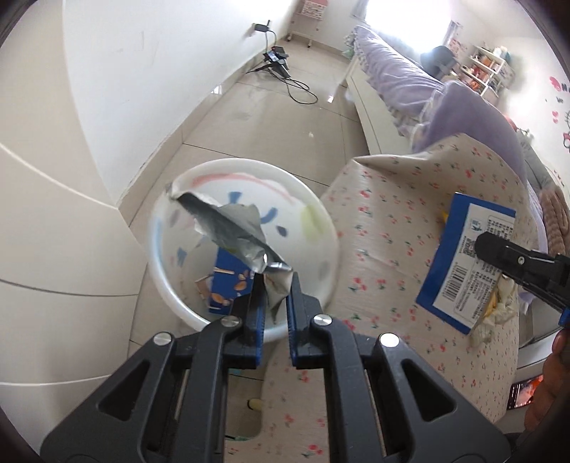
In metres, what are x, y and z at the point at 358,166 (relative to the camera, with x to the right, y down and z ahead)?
(0.113, -0.080, 0.280)

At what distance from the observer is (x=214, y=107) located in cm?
79.5

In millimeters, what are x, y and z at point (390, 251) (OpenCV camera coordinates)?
(125, 30, 216)

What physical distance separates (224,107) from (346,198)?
0.775m

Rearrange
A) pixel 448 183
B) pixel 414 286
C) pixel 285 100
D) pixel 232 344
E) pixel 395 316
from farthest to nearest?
1. pixel 285 100
2. pixel 448 183
3. pixel 414 286
4. pixel 395 316
5. pixel 232 344

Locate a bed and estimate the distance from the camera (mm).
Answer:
(392, 67), 579 mm

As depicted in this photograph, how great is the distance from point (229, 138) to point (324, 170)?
35.2 centimetres

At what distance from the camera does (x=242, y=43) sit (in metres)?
0.772

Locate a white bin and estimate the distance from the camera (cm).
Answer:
[246, 164], 23.7 cm

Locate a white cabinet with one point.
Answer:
[53,232]

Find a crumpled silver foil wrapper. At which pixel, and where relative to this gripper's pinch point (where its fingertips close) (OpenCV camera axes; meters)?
(228,224), offset (-0.020, -0.035, -0.039)

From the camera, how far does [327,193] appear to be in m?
0.343

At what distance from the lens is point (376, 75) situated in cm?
66.4

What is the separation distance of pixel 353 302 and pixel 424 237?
0.160 m

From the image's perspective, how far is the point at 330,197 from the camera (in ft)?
1.034

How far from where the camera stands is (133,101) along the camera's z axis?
0.322 m

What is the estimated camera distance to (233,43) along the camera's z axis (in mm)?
674

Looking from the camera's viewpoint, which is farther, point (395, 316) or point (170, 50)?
point (170, 50)

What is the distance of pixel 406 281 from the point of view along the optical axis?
0.667 feet

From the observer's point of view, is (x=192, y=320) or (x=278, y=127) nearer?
(x=192, y=320)
